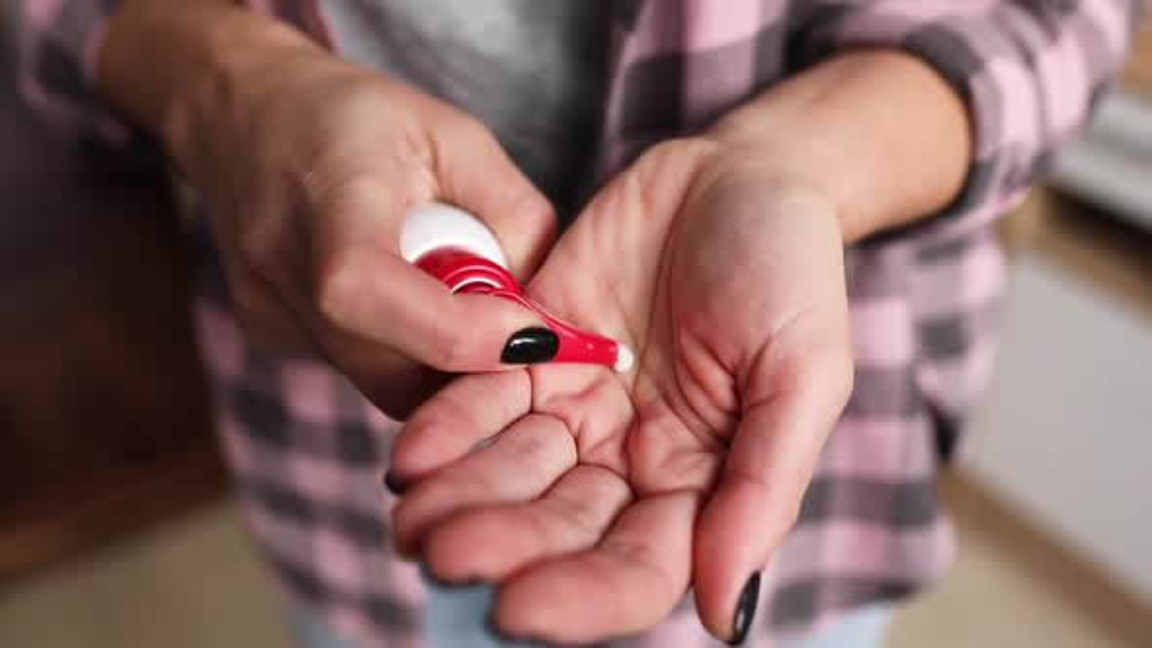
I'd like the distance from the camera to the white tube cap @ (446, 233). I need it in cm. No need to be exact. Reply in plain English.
The z-distance from the camera to the white tube cap @ (446, 233) is 31 cm.
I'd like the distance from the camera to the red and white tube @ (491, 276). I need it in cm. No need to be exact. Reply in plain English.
The z-distance from the camera to the red and white tube @ (491, 276) is 30 cm.
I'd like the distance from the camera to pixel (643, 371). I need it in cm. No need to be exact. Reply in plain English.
The z-distance from the camera to pixel (643, 371) is 31 cm.
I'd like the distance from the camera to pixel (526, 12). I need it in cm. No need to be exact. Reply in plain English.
The z-distance from the camera to pixel (526, 12) is 33 cm.
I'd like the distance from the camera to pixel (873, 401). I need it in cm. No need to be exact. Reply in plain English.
The z-distance from the camera to pixel (873, 401) is 35 cm.
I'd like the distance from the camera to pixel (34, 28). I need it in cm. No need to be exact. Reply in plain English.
The z-distance from the camera to pixel (34, 28) is 37 cm.
